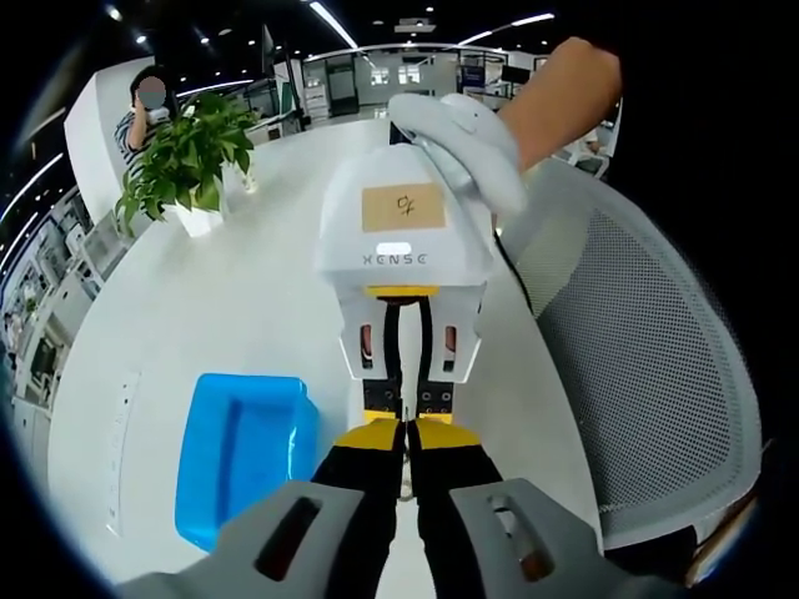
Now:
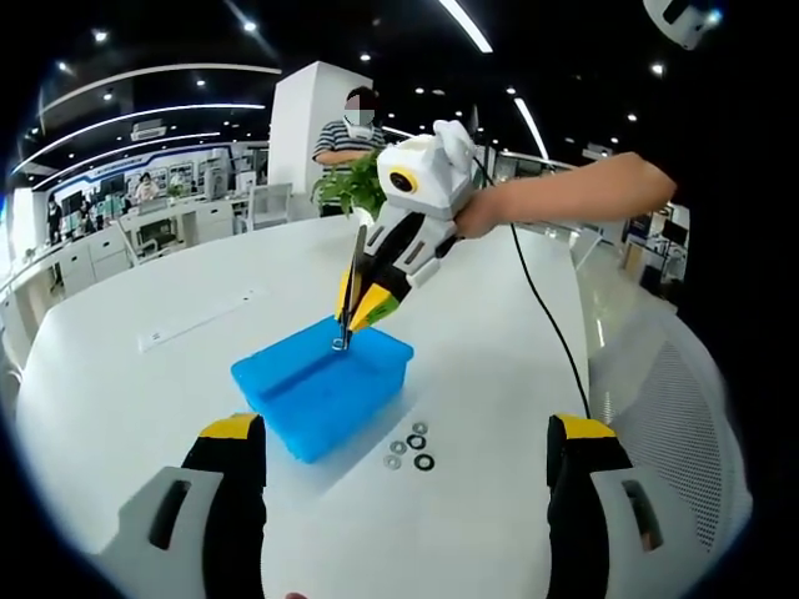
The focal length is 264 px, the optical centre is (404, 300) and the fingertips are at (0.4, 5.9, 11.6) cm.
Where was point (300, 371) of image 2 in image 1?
[219, 466]
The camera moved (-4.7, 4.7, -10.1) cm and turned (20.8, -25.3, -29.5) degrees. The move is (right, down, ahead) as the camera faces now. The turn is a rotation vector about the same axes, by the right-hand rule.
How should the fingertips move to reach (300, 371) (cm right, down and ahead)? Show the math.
In image 1: (219, 466)
Lens distortion: large, but it mostly cancels out here
Corrected for the turn = (219, 466) rotated by (-20.8, 25.3, 29.5) degrees = (259, 470)
Parallax in y = 470 - 371 = 99 px
Pixels from centre = 470 - 300 = 170 px
Depth = (focal length * move down - pixels from centre * move ahead) / parallax = (264 * 4.7 - 170 * (-10.1)) / 99 = (1240.8 - (-1717)) / 99 = 2957.8 / 99 = 29.9 cm
Right of the camera ~ -12.9 cm
Down from the camera ~ 8.8 cm
Offset = (right, down, depth) - fingertips = (-12.9, 8.8, 29.9) - (0.4, 5.9, 11.6) = (-13.3, 2.9, 18.3) cm
Is that point where the fingertips would close? no
